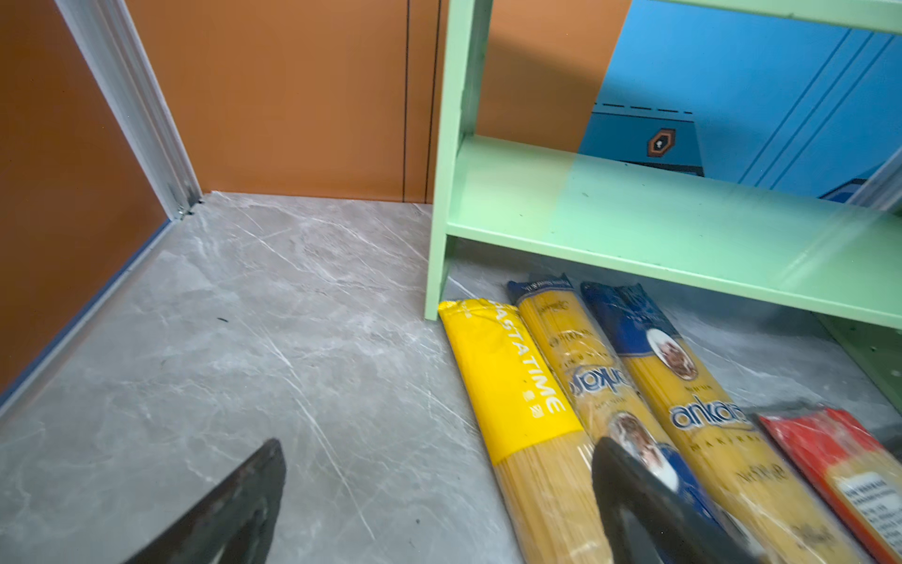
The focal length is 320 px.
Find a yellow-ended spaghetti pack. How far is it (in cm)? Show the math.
Pixel: (537, 439)
Edge pixels: (486, 446), (576, 415)
Size in the image = √((576 - 486)² + (446 - 415)²) = 95 px
Real size ≈ 7.4 cm
Depth = focal length · real size / size in the image = 320 · 7.4 / 95 = 24.9 cm
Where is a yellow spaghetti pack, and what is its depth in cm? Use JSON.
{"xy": [772, 508], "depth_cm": 21.7}
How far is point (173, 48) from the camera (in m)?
0.392
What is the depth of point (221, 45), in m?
0.393
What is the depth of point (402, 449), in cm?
25.2
